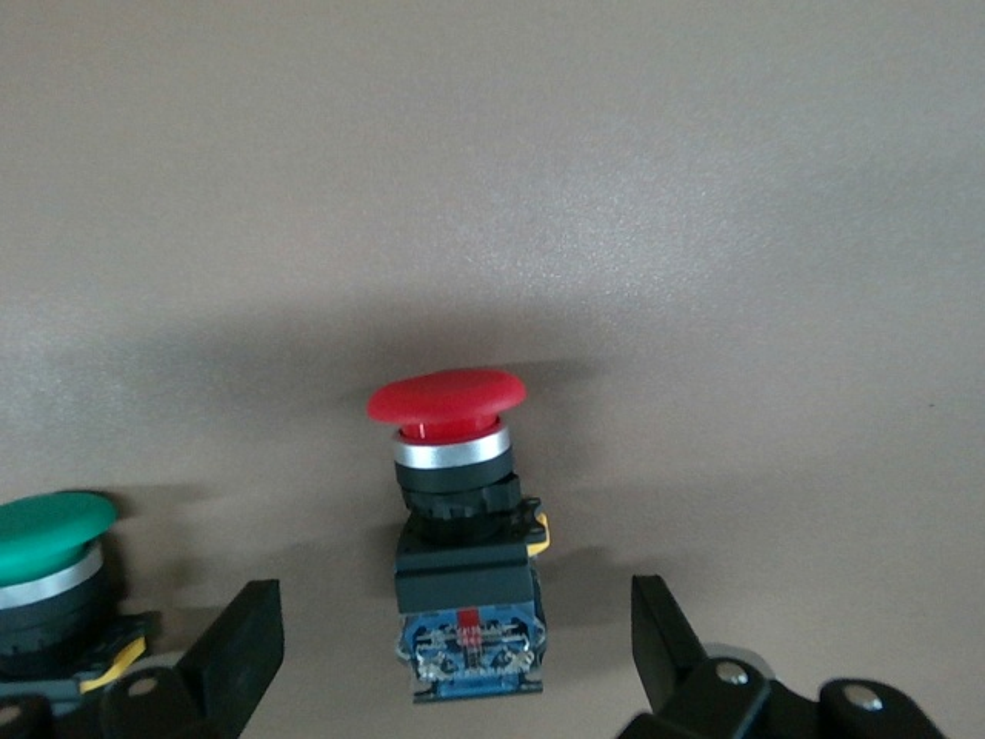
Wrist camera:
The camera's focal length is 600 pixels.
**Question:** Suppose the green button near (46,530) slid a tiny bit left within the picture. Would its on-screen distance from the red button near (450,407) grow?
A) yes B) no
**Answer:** A)

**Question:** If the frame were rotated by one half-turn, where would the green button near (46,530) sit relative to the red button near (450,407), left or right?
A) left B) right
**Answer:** B)

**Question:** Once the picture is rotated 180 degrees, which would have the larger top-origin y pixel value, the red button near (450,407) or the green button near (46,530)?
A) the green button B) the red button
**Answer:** B)

